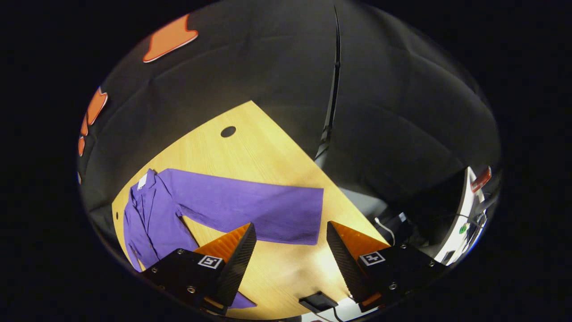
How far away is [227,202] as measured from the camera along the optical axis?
29.5cm

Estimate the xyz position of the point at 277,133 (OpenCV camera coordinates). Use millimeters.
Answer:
(-27, -103, 407)

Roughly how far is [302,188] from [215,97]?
0.46 metres

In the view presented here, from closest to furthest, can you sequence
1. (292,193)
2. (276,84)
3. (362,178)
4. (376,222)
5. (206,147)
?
(292,193) < (206,147) < (276,84) < (376,222) < (362,178)

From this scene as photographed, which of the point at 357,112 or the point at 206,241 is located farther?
the point at 357,112

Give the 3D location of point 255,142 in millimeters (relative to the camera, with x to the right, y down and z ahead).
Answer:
(-89, -71, 395)

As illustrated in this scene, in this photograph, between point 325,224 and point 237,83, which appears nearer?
point 325,224

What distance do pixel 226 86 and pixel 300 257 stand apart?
58.8 centimetres

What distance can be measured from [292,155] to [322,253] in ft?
0.84

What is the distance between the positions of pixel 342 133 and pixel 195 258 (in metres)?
0.83

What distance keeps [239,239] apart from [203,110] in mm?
523

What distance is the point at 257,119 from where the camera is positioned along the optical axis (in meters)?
0.46

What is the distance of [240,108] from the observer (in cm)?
52.1

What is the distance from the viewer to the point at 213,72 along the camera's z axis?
0.31m

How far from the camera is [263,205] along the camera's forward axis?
0.28m

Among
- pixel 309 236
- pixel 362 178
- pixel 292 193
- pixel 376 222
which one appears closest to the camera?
pixel 309 236

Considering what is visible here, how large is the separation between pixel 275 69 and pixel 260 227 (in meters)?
0.56

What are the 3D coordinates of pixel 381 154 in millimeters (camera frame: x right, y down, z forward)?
(499, -62, 642)

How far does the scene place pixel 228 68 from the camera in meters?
0.33

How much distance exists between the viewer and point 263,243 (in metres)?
0.23

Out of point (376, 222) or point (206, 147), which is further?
point (376, 222)

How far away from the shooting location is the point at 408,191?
62.3cm
